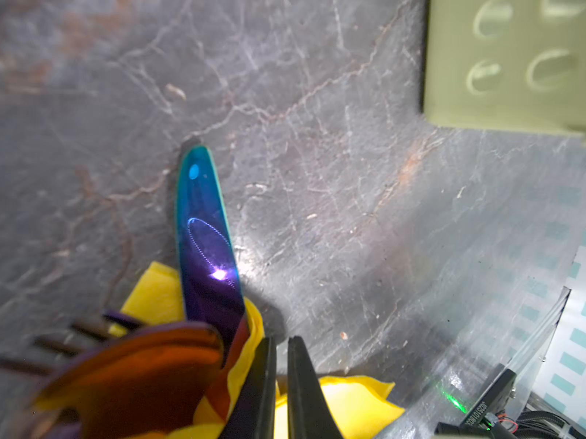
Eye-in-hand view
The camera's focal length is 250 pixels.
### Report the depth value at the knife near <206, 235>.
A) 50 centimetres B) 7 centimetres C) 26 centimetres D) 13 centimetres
B) 7 centimetres

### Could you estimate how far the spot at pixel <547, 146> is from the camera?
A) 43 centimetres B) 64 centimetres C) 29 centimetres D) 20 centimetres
D) 20 centimetres

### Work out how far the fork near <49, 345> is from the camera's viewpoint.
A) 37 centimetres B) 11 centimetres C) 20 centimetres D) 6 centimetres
D) 6 centimetres

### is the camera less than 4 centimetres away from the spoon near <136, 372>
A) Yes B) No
B) No

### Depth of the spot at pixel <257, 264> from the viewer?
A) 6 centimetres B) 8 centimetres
B) 8 centimetres

